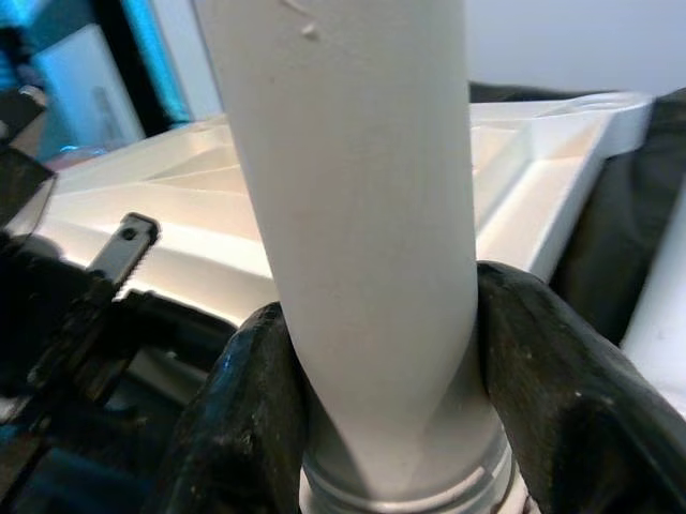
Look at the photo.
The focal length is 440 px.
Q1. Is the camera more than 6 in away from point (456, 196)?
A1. Nope.

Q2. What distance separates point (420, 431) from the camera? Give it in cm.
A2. The depth is 7.6 cm.

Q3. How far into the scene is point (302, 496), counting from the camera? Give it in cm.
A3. Close to 8.8 cm.

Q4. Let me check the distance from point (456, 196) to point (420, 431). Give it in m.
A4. Best guess: 0.041 m.

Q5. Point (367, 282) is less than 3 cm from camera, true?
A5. Nope.

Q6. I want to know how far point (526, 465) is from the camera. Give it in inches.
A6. Maybe 2.7 in.

